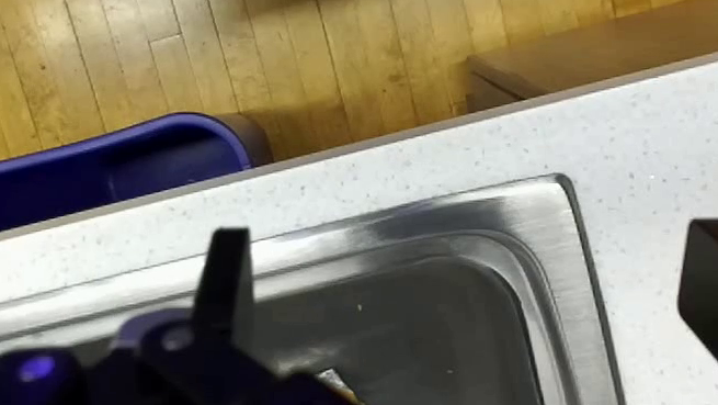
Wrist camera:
Along the viewing direction, how far away is pixel (637, 373)?
a) 0.4 feet
b) 0.6 feet
c) 1.7 feet
d) 1.0 feet
c)
What is the distance between the camera and pixel (208, 74)?
a) 8.1 feet
b) 2.4 feet
c) 15.0 feet
d) 4.4 feet
d)
Not the pixel distance, the real one: how far is pixel (637, 373) from pixel (149, 1)?
a) 7.4 feet
b) 3.4 feet
b)
closest to cam between pixel (157, 3) and pixel (106, 229)?
a) pixel (106, 229)
b) pixel (157, 3)
a)
